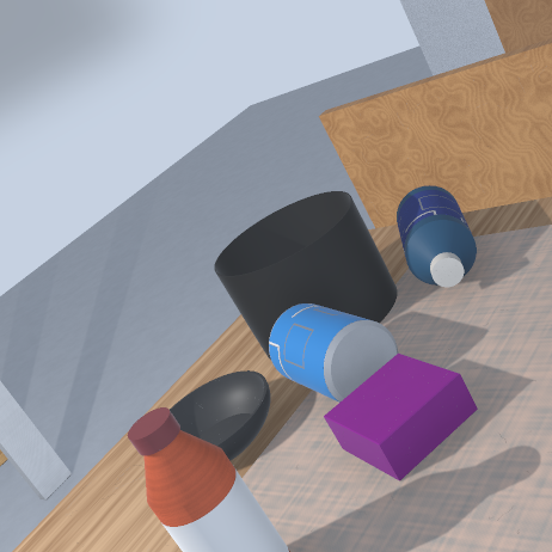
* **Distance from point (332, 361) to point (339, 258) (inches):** 5.8
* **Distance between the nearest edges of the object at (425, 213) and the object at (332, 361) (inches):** 3.3
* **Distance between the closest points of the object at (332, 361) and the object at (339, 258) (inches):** 0.2
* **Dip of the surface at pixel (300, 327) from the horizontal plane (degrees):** 18
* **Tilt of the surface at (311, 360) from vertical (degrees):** 35
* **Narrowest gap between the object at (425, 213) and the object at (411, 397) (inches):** 4.5
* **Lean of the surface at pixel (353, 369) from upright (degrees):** 0
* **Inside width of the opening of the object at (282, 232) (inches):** 6.1
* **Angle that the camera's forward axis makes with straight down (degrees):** 70
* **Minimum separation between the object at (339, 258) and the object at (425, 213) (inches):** 1.0
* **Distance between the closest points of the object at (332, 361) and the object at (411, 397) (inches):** 0.7
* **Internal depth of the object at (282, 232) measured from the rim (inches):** 4.1
